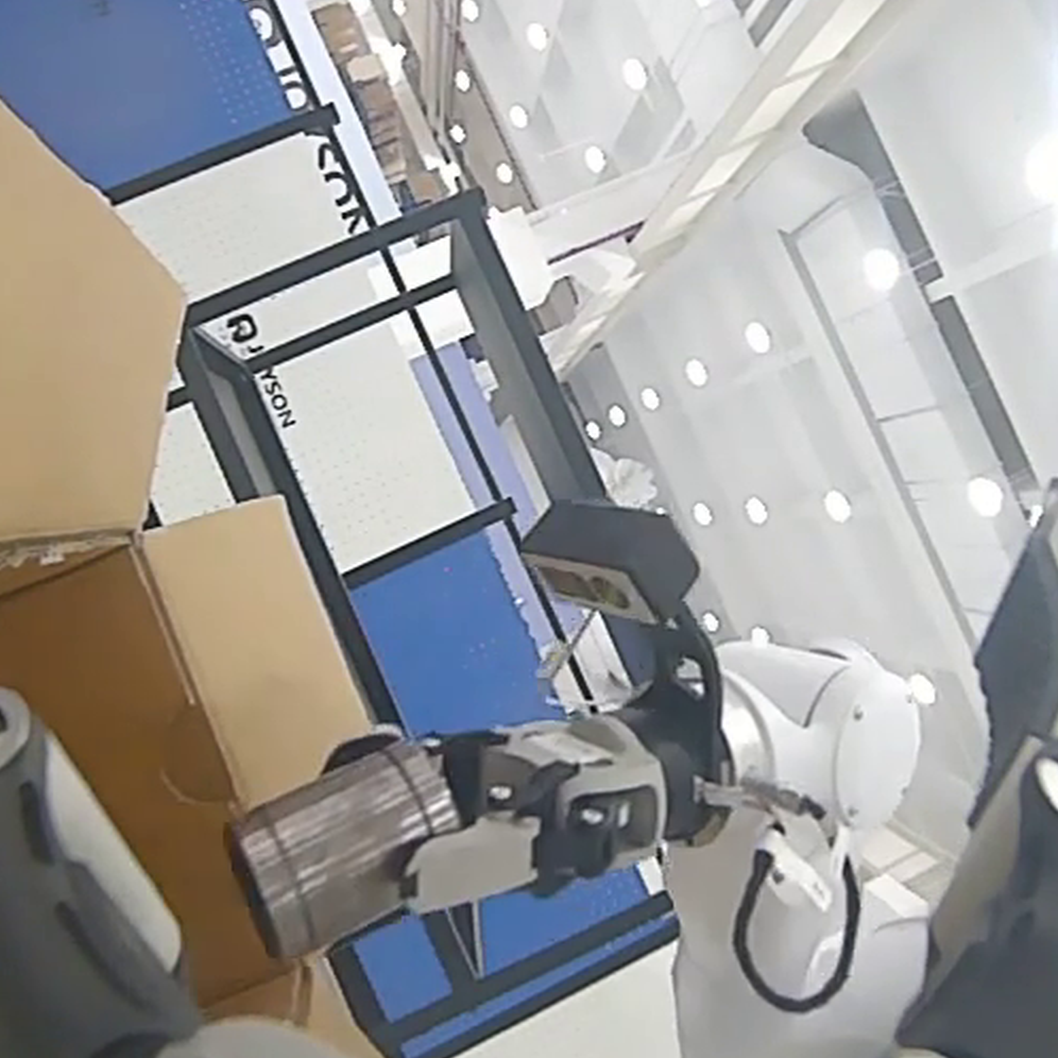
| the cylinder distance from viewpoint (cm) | 32.8 |
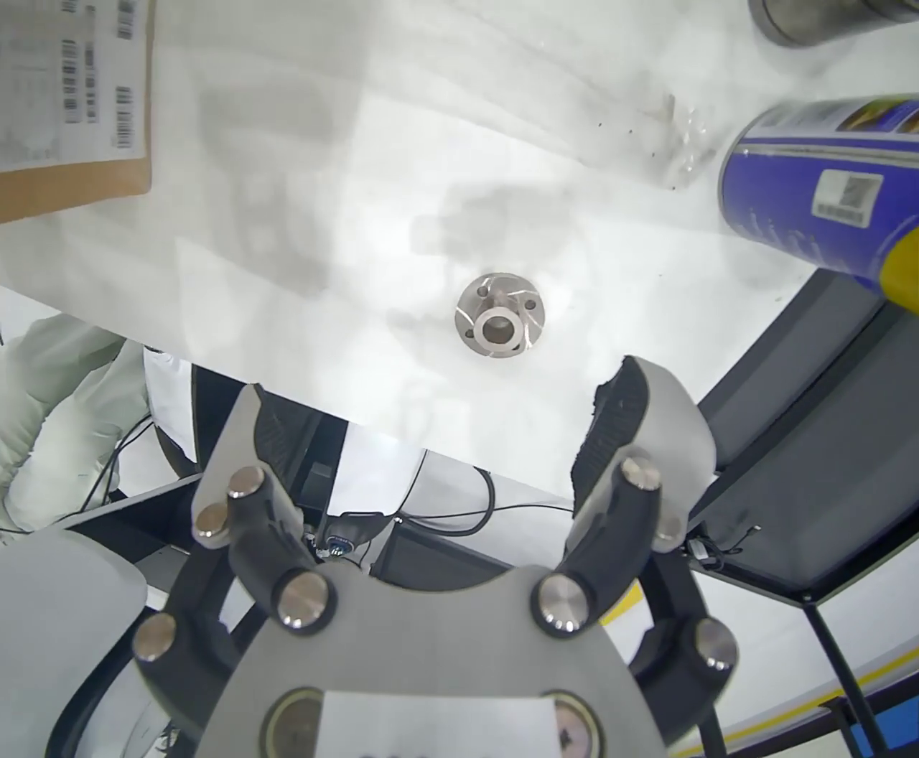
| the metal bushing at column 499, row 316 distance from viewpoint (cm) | 20.5 |
